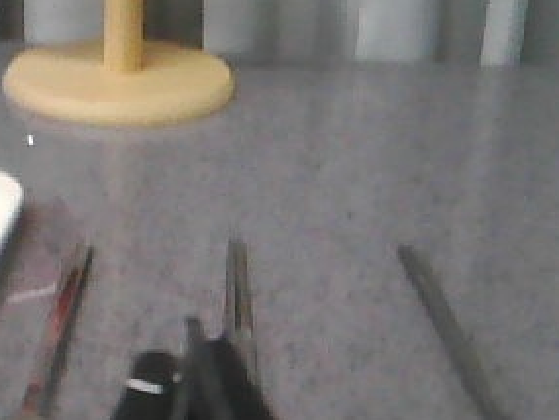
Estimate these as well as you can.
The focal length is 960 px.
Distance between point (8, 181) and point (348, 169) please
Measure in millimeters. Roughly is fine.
Roughly 181 millimetres
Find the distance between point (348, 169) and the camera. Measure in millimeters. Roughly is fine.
Roughly 518 millimetres
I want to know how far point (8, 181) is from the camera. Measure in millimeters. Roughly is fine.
Roughly 435 millimetres
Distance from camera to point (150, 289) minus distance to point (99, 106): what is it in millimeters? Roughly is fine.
Roughly -167 millimetres
